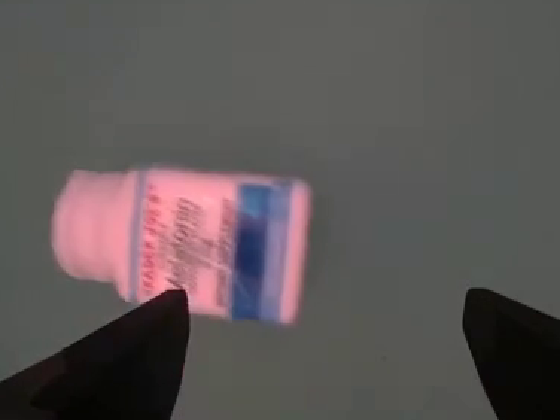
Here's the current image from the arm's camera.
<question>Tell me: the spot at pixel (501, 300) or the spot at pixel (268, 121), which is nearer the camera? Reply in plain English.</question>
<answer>The spot at pixel (501, 300) is in front.</answer>
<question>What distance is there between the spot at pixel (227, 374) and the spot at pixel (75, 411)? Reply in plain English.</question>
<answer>roughly 13.8cm</answer>
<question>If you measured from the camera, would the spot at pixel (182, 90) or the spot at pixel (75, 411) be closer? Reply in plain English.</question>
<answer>Pretty sure it's the spot at pixel (75, 411).</answer>
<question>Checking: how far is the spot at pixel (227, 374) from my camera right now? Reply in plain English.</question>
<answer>Somewhere near 19.3cm.</answer>
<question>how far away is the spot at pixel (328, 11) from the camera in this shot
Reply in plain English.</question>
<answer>17.7cm or so.</answer>
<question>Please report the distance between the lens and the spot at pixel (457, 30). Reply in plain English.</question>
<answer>Maybe 17.4cm.</answer>
